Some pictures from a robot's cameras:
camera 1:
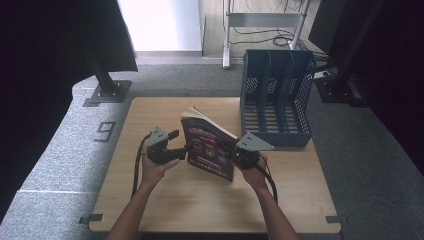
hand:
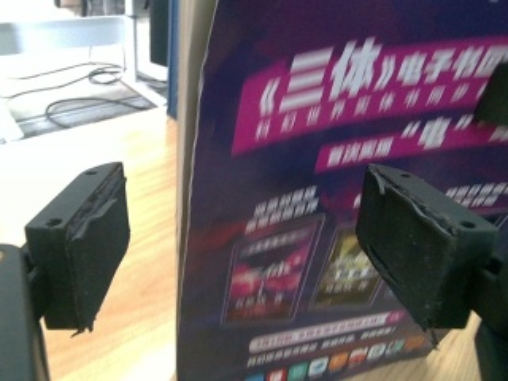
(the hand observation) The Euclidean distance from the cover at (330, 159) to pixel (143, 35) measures 238.8 centimetres.
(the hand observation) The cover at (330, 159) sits 12.6 centimetres from the camera.
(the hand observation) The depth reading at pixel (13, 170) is 33.7 centimetres.
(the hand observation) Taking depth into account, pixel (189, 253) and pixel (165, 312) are 14.8 centimetres apart.
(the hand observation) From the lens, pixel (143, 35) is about 216.8 centimetres away.
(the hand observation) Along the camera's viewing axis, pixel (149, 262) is 28.1 centimetres out.
